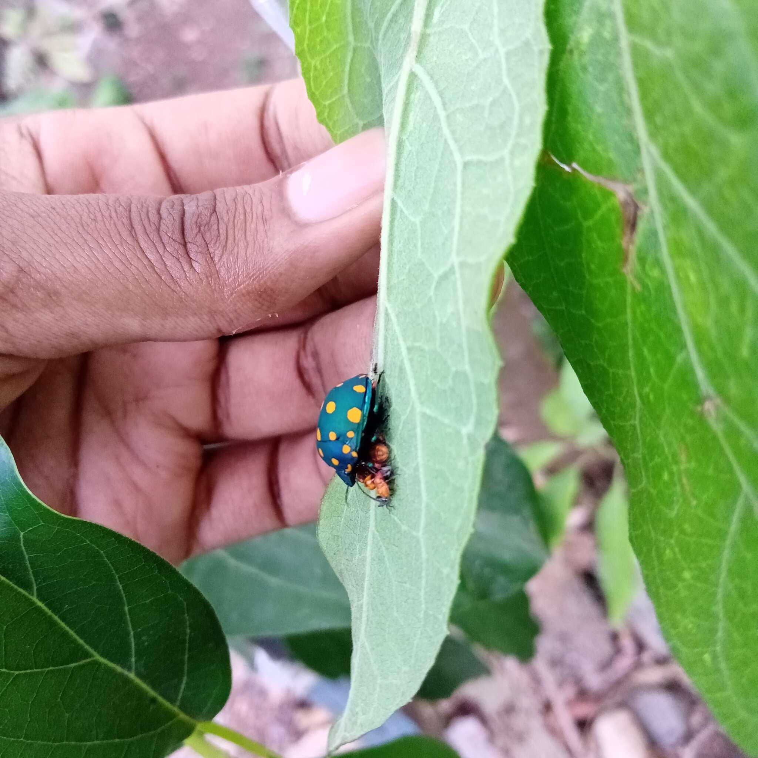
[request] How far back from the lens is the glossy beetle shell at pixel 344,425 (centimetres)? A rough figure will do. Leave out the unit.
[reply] 15
